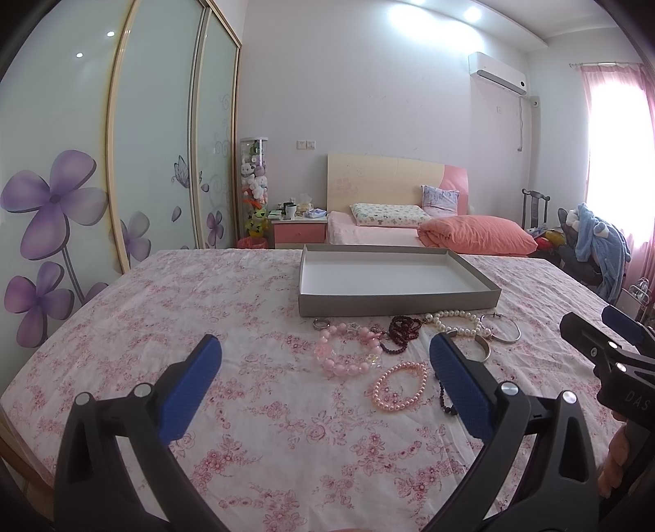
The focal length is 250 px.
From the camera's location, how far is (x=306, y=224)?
2.08 meters

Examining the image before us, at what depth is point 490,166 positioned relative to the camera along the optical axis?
2268 mm

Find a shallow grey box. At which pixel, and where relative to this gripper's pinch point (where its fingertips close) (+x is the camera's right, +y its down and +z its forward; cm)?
[393,305], offset (9.2, 1.8, 20.3)

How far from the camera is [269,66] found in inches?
71.00

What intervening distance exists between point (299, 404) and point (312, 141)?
2.33m

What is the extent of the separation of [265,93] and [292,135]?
516mm

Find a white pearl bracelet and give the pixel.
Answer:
(456, 323)

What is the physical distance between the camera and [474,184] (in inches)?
92.50

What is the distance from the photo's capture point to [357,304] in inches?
12.95

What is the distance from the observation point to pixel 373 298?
32.7cm

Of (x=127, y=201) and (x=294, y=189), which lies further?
(x=294, y=189)

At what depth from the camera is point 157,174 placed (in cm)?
100.8

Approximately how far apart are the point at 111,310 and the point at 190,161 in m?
1.37

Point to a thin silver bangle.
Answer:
(500,330)

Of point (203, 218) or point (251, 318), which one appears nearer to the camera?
point (251, 318)

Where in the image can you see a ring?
(321,323)

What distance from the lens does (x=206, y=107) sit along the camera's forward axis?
1.38m

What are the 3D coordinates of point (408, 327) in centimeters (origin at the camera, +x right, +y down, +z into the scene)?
(10.7, 7.9, 30.9)

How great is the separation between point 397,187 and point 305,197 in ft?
2.89

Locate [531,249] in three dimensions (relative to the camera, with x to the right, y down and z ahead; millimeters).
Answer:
(1292, -113, 1196)

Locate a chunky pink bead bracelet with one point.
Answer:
(345, 355)

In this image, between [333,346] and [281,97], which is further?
[281,97]

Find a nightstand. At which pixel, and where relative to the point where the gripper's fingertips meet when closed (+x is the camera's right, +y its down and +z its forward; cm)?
(299, 231), offset (-22.3, -33.4, 196.7)
